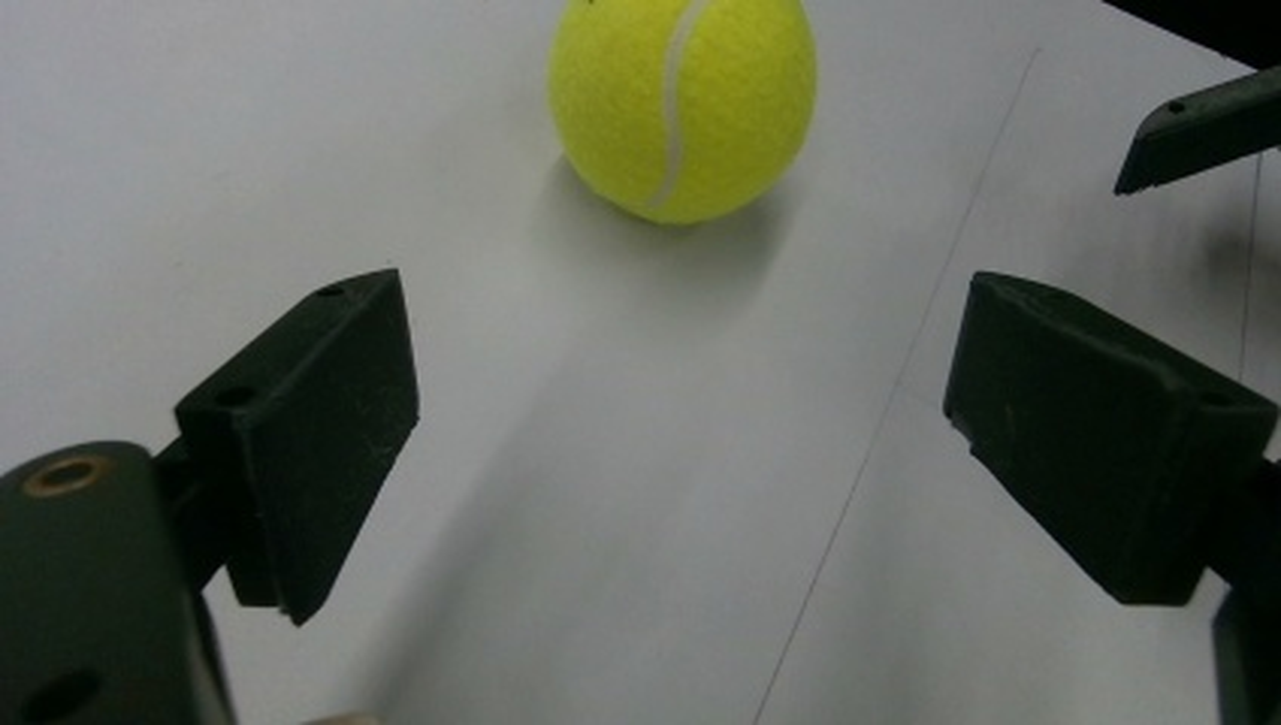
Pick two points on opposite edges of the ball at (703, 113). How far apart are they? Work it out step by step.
True size ≈ 6.1 cm
Opposite edges: (551, 113), (811, 113)
Size in the image = 811 - 551 = 260 px
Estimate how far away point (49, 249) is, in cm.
14.9
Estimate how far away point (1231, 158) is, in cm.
16.9
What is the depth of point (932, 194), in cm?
21.4
